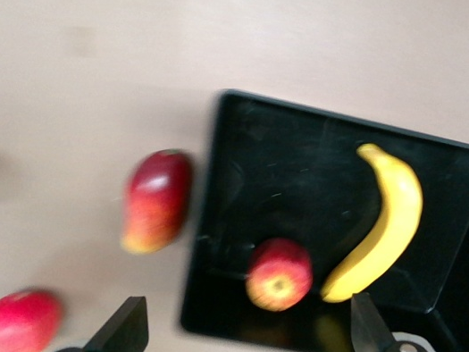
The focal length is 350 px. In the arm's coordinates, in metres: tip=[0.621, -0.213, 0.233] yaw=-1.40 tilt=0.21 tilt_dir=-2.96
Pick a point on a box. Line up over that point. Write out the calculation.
Box: pixel (280, 177)
Where the gripper would land: (263, 164)
Offset right in the picture ≈ 0.018 m
Offset up in the picture ≈ -0.015 m
Picture right, in the arm's axes = (cos(yaw), sin(yaw)) = (cos(-1.40), sin(-1.40)) = (0.170, -0.985)
Picture up, in the arm's axes = (-sin(yaw), cos(yaw)) = (0.985, 0.170)
Move = offset right × picture right + offset up × picture up = 0.018 × (0.170, -0.985) + (-0.015) × (0.985, 0.170) = (-0.012, -0.020) m
Goal = tip + move = (0.621, -0.213) + (-0.012, -0.020) = (0.609, -0.233) m
Distance to move = √((-0.012)² + (-0.020)²) = 0.023 m
Lined up already (within 0.02 m)? 0.023 ≥ 0.02, so no
